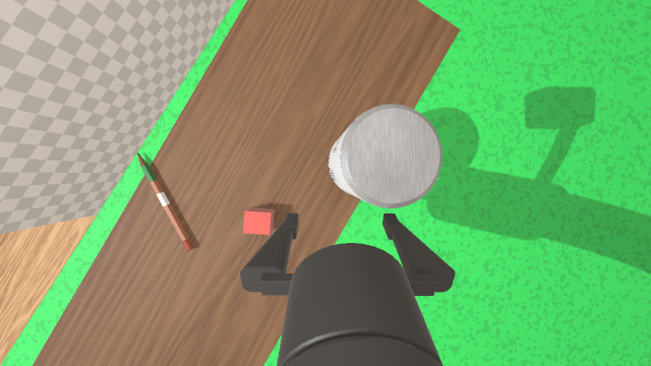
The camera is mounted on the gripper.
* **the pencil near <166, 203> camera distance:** 25.7 centimeters
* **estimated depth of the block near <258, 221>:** 24.8 centimeters
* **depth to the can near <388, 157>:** 16.8 centimeters
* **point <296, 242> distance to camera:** 27.6 centimeters
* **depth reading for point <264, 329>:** 27.7 centimeters
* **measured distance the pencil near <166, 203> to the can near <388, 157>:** 23.4 centimeters
